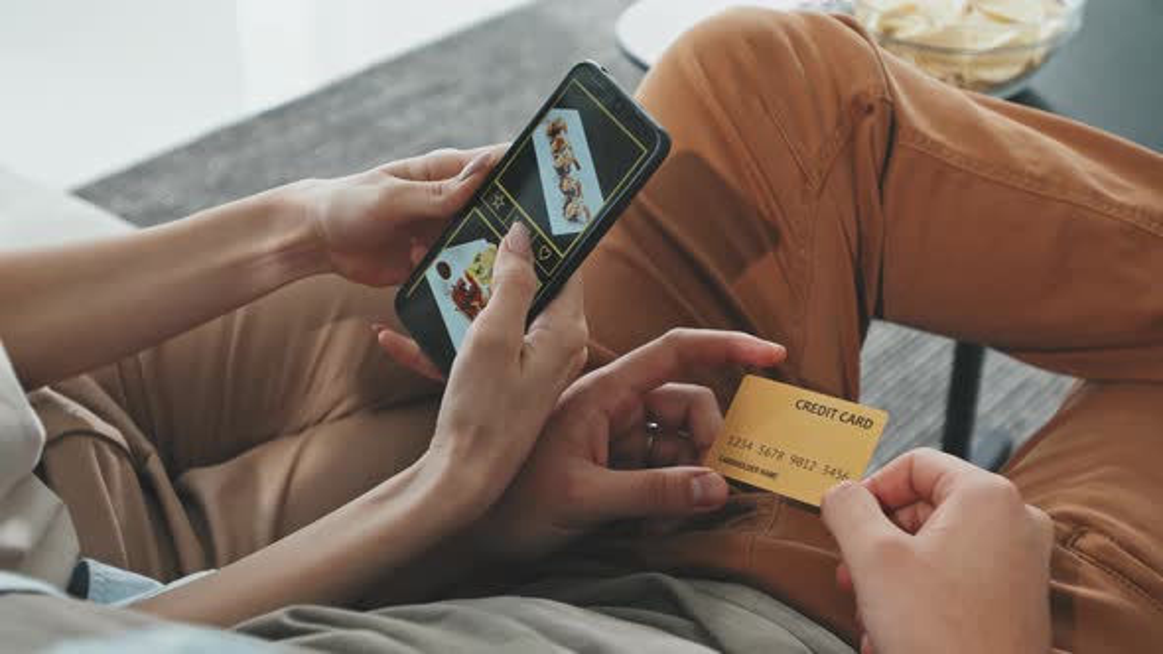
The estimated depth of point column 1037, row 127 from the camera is 105.1 cm.
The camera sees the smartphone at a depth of 100.4 cm.
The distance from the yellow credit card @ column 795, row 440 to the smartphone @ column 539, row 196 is 18.7 cm.
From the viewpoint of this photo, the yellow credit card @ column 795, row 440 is 97.6 cm away.
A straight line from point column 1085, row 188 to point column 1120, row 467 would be 15.0 cm long.
